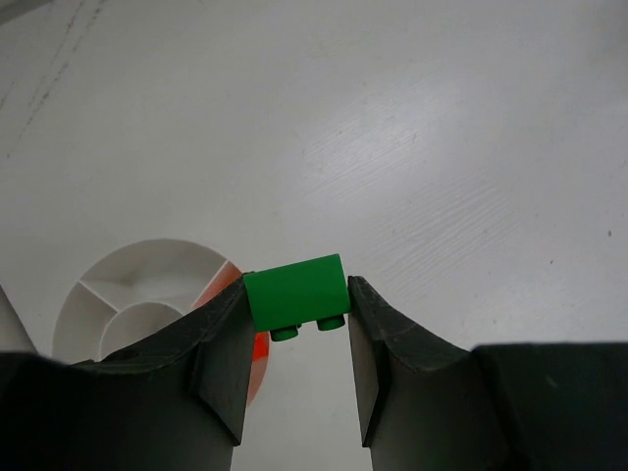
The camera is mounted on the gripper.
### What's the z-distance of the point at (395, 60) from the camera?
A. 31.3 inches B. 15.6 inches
B

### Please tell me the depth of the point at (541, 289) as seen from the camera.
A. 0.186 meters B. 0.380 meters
B

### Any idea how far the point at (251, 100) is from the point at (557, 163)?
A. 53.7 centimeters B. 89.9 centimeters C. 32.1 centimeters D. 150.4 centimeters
C

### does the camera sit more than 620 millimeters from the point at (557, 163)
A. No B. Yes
A

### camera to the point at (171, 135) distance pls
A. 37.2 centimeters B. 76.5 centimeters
A

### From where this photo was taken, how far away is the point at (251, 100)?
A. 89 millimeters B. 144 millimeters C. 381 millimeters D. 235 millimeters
C

